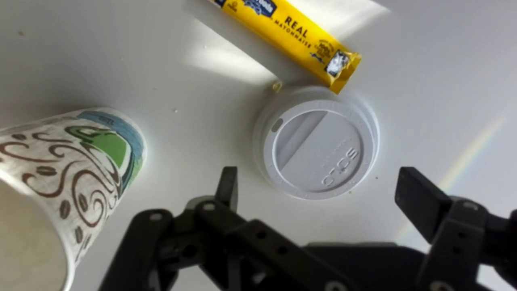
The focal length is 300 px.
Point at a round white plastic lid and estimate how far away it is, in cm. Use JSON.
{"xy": [316, 132], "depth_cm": 21.0}
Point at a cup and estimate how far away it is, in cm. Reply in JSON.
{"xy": [72, 154], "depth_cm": 14.6}
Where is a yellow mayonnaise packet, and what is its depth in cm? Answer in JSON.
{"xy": [275, 20], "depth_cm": 18.1}
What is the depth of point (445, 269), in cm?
7.5
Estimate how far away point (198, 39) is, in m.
0.20
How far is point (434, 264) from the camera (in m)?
0.08
